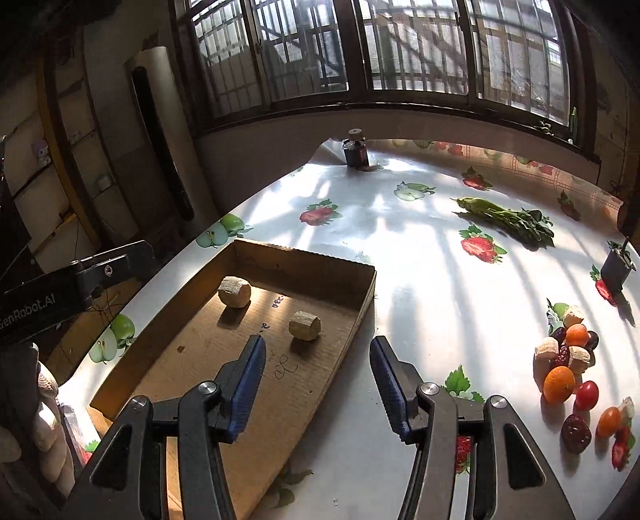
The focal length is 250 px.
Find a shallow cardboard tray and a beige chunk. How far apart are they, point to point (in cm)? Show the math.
Shallow cardboard tray: at (194, 335), depth ≈ 25.8 cm
Beige chunk: at (234, 291), depth ≈ 25.9 cm
Offset in the image plane ≈ 7.4 cm
Depth offset = 25.9 - 25.8 = 0.1 cm
Straight-line distance = √(offset in the image plane² + depth offset²) = √(7.4² + 0.1²) = 7.4 cm
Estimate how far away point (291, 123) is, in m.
1.236
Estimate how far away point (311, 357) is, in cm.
21.9
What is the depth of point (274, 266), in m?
0.310
